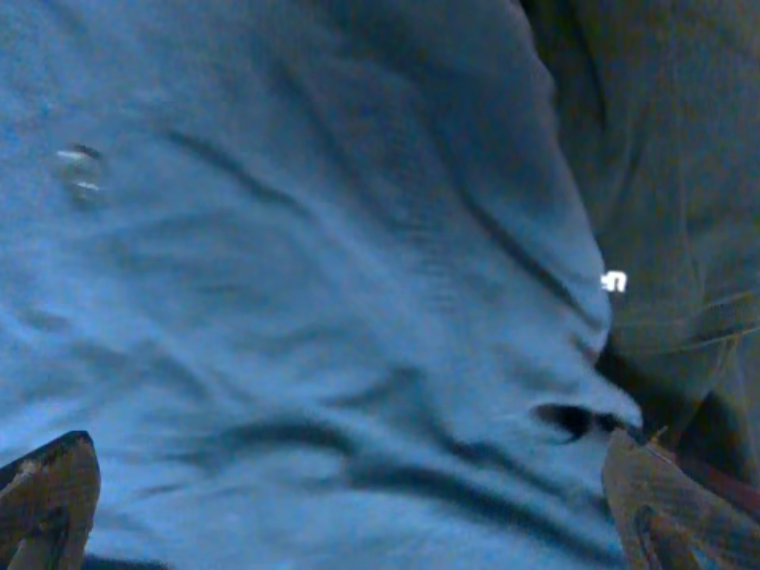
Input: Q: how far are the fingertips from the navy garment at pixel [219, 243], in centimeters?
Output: approximately 12.2 cm
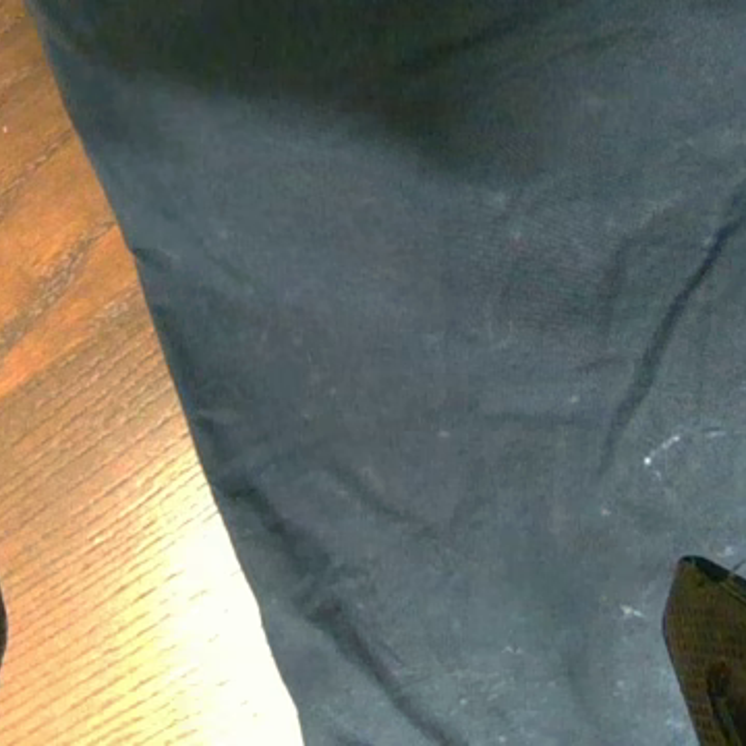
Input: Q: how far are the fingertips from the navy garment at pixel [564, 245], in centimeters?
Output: approximately 11.6 cm
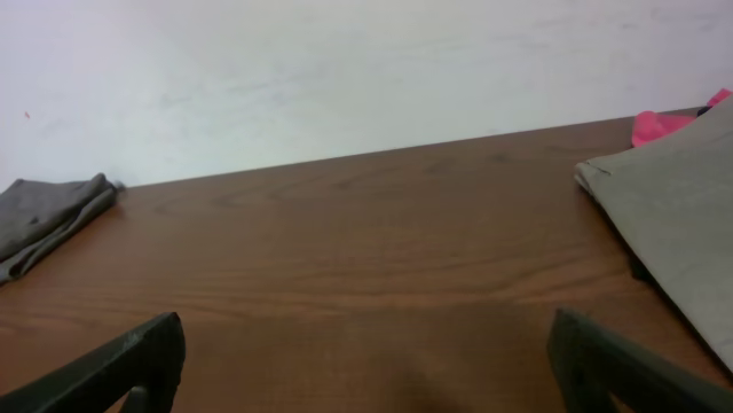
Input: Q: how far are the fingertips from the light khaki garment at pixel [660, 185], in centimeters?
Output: approximately 37.1 cm
